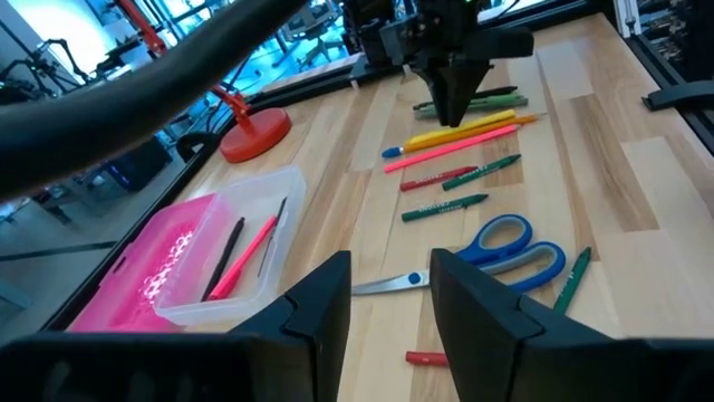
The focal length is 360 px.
Determine if the red pencil at (444, 176) is positioned left of the end effector.
no

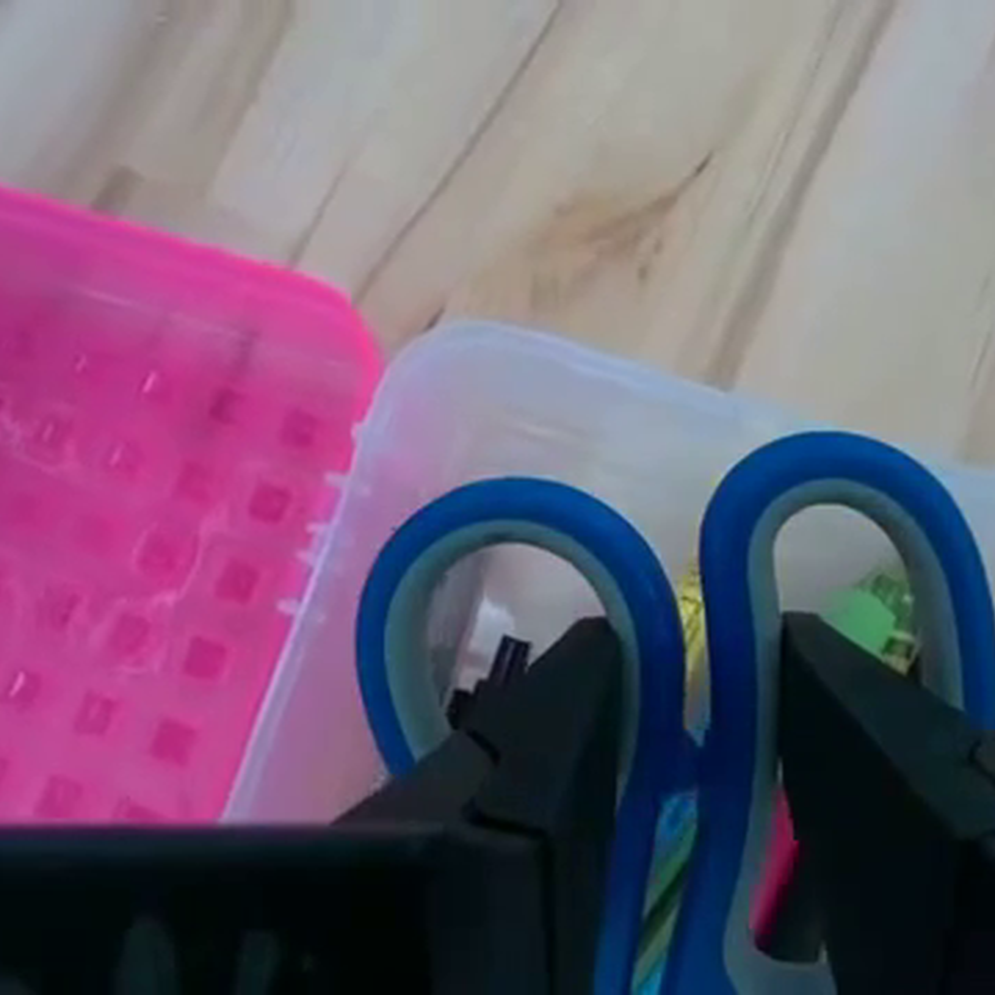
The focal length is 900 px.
Determine if the small blue-handled scissors at (822, 468) is positioned left of the end effector.
no

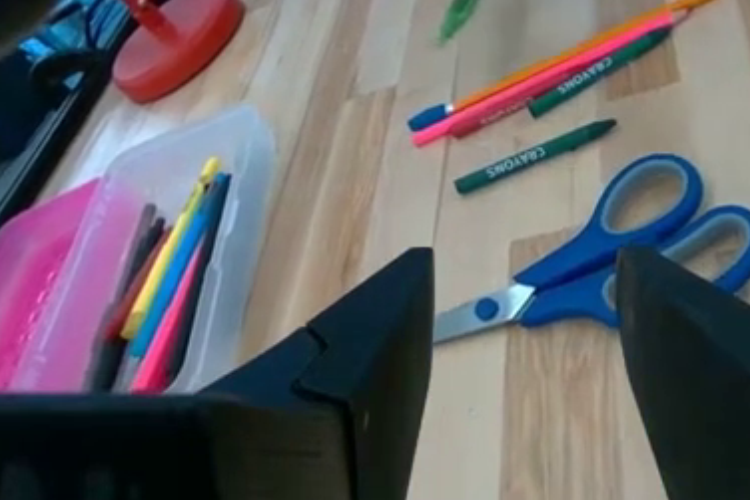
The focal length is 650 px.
Determine if the scissors at (565, 287) is positioned left of the end effector.
no

